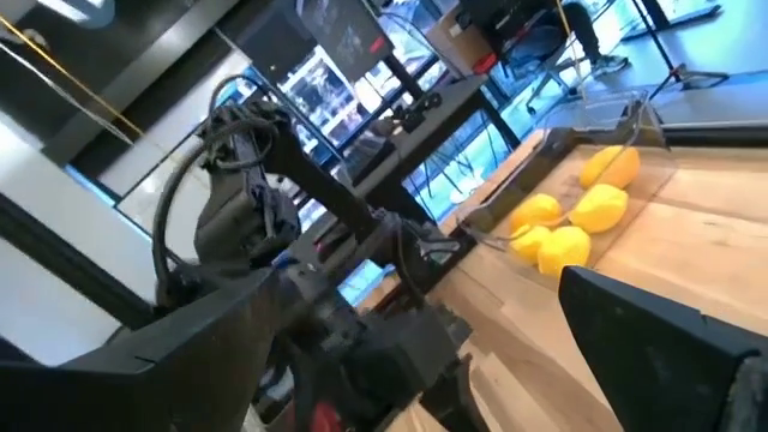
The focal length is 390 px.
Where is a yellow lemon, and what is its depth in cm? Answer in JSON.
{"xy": [595, 215], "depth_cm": 47.4}
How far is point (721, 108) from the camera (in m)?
1.747
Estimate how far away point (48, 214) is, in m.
2.831
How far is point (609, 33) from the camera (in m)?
3.063
